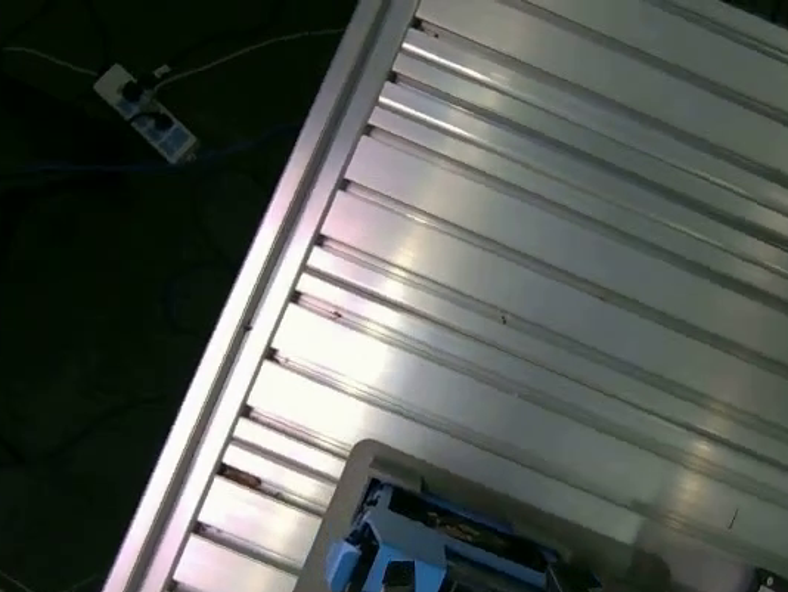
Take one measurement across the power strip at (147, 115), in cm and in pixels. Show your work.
Physical span ≈ 24.8 cm
Edges: (105, 73), (190, 159)
Apparent span = √((190 - 105)² + (159 - 73)²) = 121 px
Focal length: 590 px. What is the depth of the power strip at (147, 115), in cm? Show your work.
Distance from the camera = focal length · physical span / apparent span = 590 · 24.8 / 121 = 120.9 cm
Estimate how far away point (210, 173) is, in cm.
119.7
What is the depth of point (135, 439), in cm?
118.4
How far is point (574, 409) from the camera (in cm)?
38.0
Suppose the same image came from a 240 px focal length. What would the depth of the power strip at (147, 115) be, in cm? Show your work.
Distance from the camera = focal length · physical span / apparent span = 240 · 24.8 / 121 = 49.2 cm
